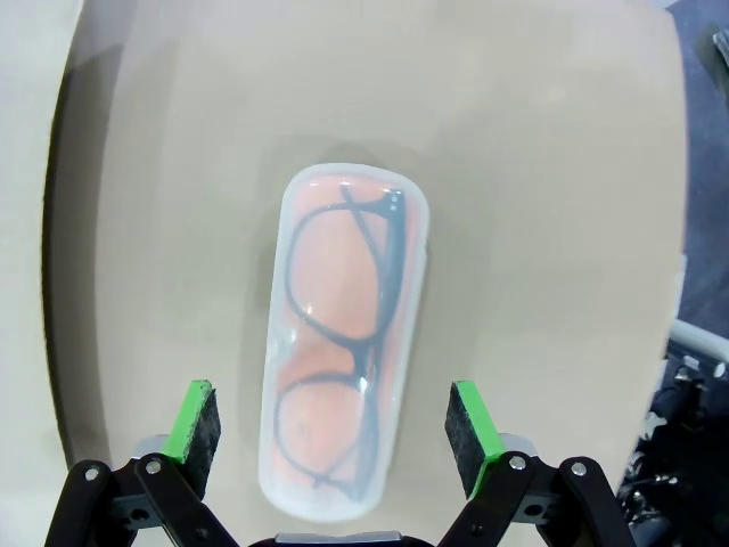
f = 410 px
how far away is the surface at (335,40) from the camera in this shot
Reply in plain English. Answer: Estimated at 6.9 inches.
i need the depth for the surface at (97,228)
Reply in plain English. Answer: The depth is 7.2 inches.
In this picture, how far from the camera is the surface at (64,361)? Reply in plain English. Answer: I'd say 7.7 inches.
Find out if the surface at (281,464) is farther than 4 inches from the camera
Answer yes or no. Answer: yes
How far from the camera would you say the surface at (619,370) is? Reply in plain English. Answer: 8.0 inches.
